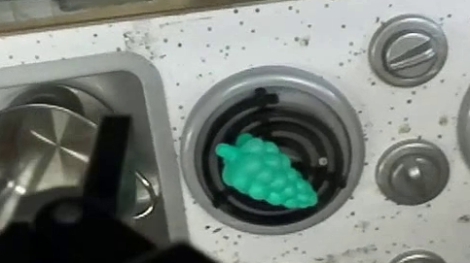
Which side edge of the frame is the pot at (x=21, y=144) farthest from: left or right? Right
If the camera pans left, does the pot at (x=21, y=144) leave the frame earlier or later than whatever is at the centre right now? Later
